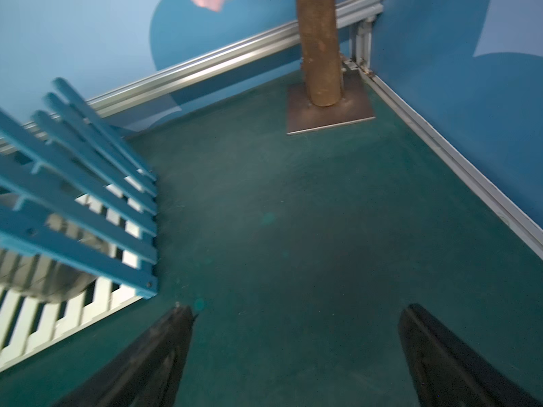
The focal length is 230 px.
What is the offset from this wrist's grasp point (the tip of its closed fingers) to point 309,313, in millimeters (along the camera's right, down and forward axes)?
(30, 56, 134)

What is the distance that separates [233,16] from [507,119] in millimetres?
450

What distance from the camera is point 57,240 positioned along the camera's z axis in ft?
0.664

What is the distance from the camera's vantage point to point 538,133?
0.195 metres

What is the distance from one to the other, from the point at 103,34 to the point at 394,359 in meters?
0.602

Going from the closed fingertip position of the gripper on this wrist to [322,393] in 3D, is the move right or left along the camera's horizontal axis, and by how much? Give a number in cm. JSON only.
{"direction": "right", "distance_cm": 3.5}

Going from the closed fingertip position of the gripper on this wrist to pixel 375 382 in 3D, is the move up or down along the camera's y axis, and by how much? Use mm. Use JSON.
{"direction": "down", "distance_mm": 92}

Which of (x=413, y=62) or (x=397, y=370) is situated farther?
(x=413, y=62)

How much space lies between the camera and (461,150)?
28.8 cm

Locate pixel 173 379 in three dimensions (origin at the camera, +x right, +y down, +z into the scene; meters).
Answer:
(-0.034, 0.057, 0.085)

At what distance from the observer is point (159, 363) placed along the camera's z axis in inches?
3.13

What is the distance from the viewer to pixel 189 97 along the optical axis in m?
0.491

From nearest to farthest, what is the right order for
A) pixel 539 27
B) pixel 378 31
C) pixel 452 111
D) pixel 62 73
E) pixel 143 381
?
pixel 143 381 < pixel 539 27 < pixel 452 111 < pixel 378 31 < pixel 62 73

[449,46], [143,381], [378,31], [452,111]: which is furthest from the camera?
[378,31]

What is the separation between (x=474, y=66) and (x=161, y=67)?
513 mm

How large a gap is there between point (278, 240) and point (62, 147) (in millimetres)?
245

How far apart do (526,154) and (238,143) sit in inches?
14.90

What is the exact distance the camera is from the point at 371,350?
20.0cm

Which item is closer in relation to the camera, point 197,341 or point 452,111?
point 197,341

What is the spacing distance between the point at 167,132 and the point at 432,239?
0.493 m

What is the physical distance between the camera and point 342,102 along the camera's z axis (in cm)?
38.7

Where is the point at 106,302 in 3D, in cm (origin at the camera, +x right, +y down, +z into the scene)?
(-19.1, 10.7, 29.0)

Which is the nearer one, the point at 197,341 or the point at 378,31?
the point at 197,341

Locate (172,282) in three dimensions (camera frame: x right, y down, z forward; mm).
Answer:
(-118, 89, 293)

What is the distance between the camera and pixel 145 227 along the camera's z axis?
1.029 ft

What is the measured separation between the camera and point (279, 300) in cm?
24.6

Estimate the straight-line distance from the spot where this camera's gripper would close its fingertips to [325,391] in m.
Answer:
0.146
